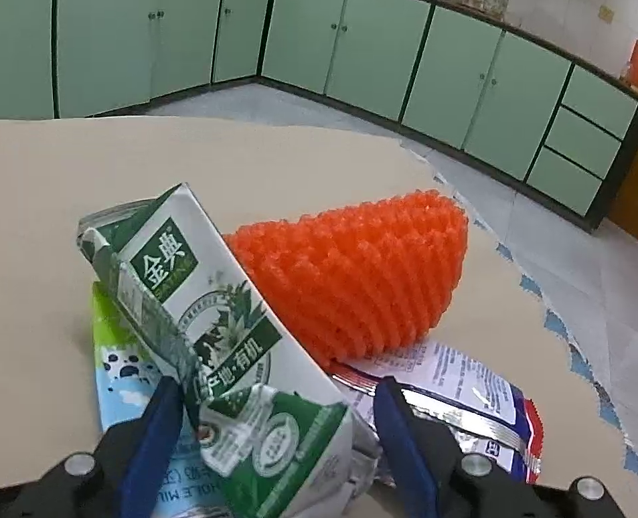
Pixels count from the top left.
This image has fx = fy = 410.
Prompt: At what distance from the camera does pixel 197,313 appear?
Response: 10.8 cm

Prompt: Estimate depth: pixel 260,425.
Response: 9.1 cm

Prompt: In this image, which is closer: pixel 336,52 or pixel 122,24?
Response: pixel 122,24

